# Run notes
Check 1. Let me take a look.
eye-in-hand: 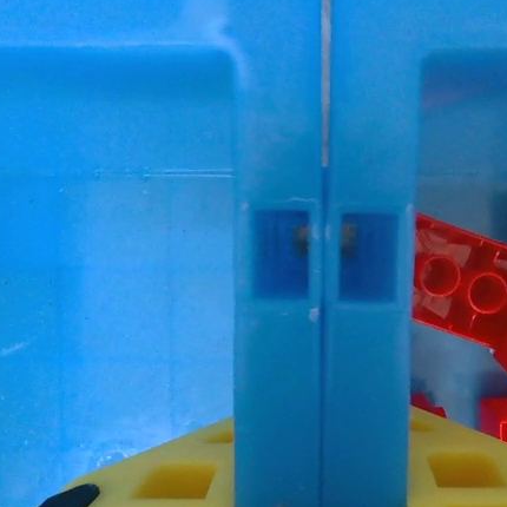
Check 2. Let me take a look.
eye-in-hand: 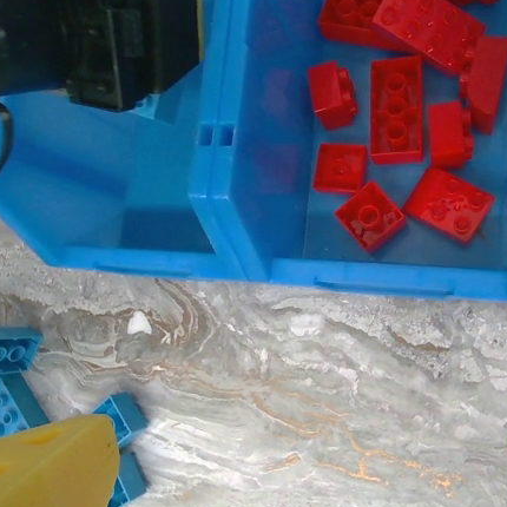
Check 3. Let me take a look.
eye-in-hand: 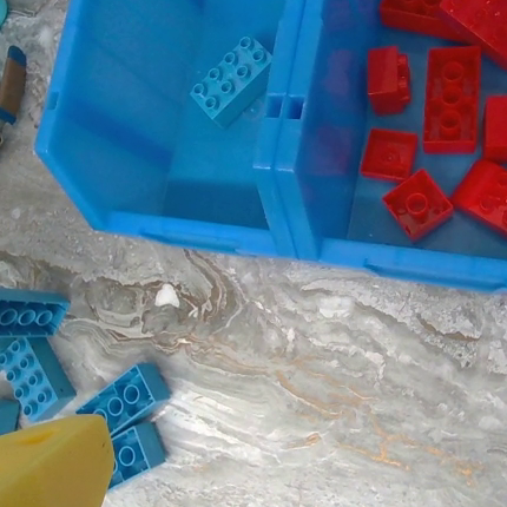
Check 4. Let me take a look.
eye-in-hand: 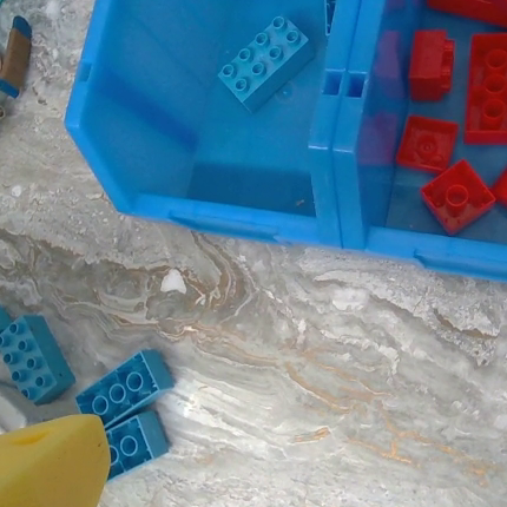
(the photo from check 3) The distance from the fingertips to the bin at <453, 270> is 167mm.
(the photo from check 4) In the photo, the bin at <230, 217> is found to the left of the gripper.
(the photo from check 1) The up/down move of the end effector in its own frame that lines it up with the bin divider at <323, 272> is 47mm up.
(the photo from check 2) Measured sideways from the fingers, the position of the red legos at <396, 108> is 53mm right.
